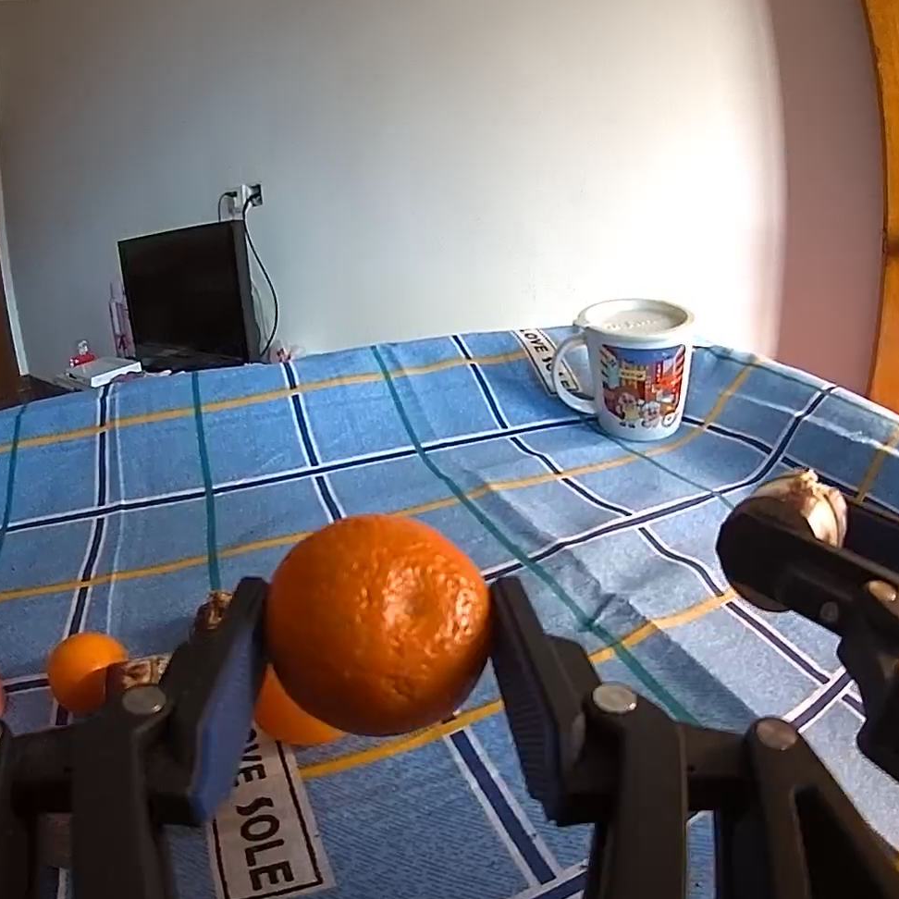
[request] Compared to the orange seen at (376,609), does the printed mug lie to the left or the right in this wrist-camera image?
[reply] right
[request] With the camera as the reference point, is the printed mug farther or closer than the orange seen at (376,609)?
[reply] farther
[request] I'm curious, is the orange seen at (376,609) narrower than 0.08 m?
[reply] yes
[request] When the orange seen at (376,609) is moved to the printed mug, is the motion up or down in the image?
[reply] up
